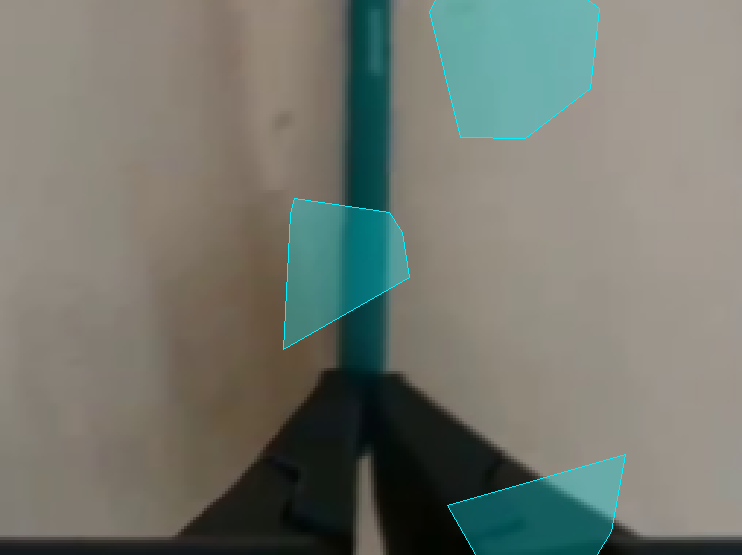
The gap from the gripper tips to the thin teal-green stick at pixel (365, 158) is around 4.0 cm.
